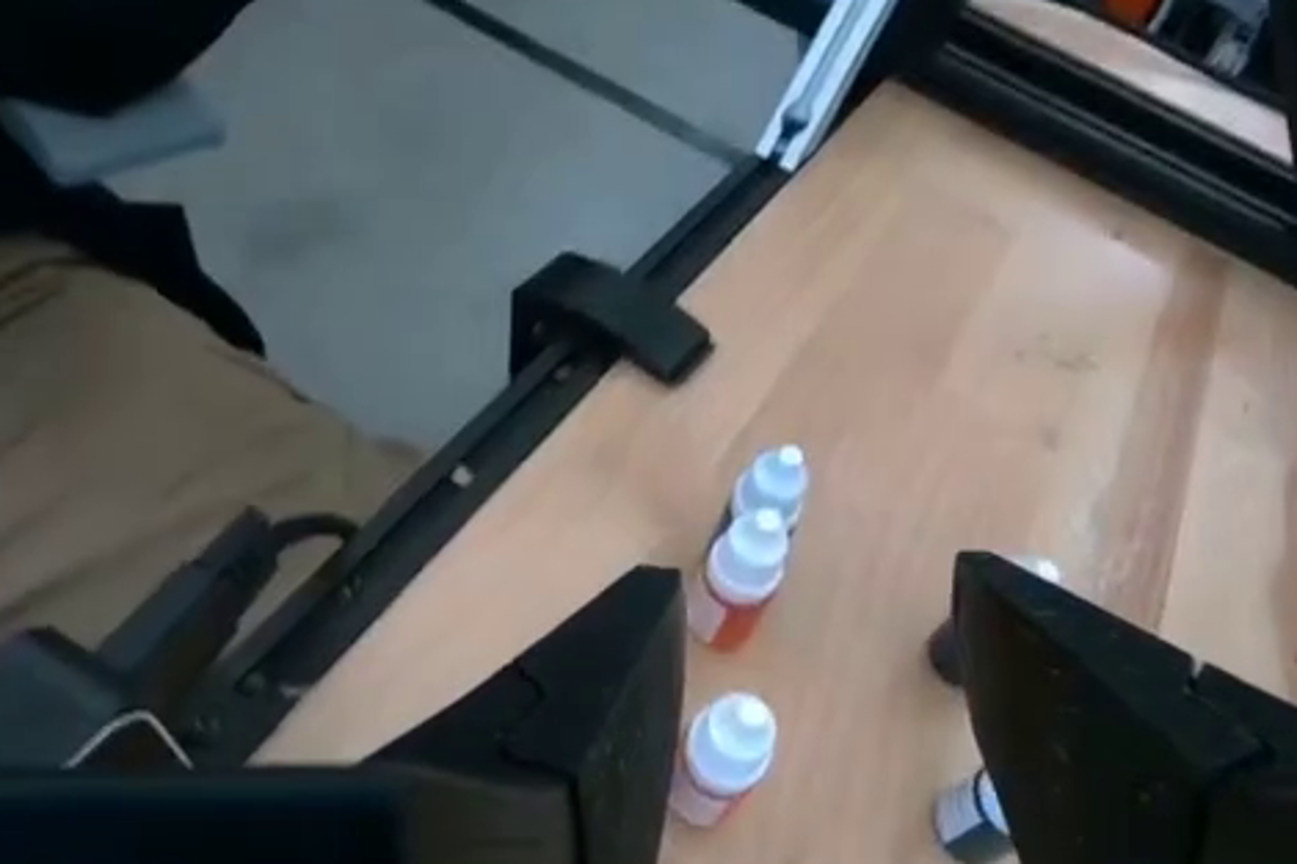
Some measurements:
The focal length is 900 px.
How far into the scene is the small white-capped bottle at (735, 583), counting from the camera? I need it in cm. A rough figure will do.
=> 21 cm.
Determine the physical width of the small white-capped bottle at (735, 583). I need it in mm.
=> 18 mm.
